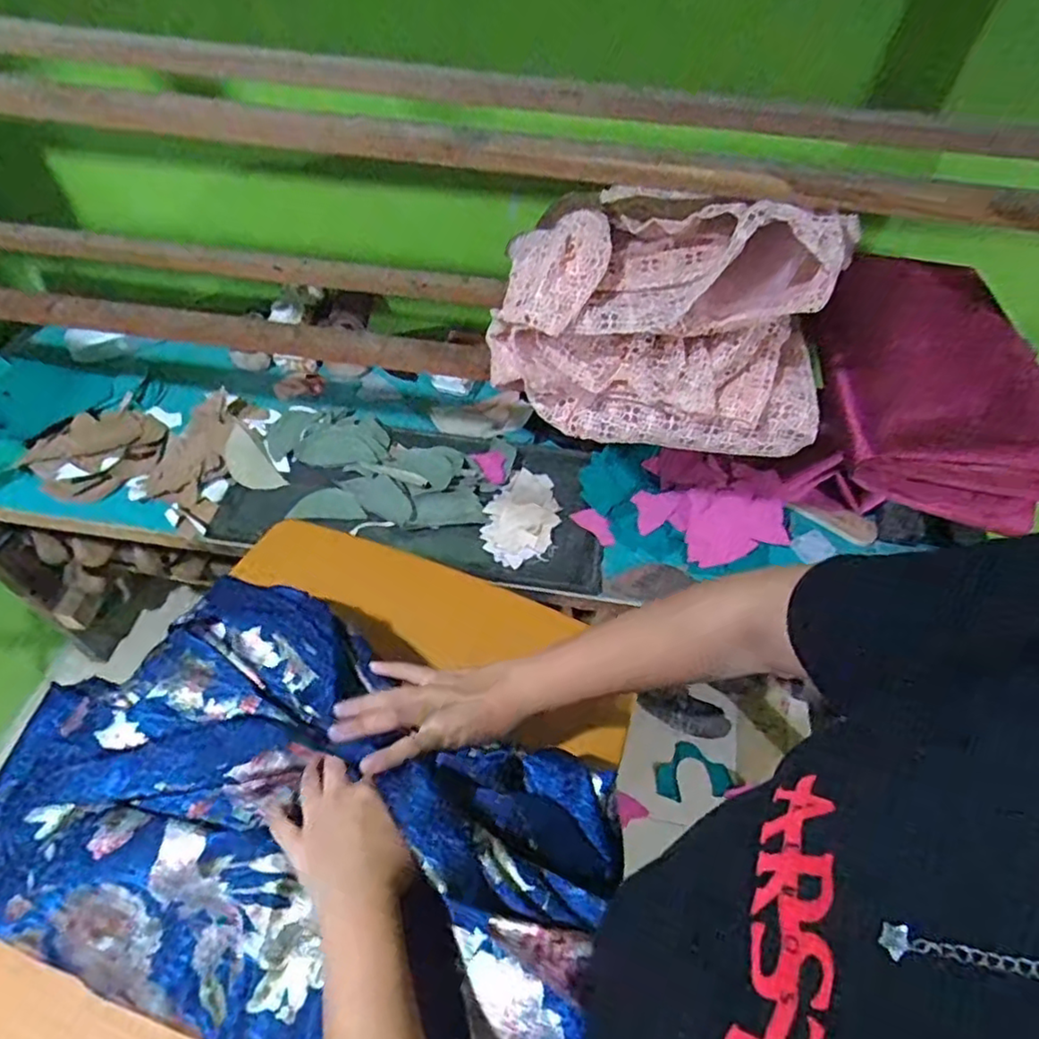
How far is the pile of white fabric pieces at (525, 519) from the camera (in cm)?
90.2
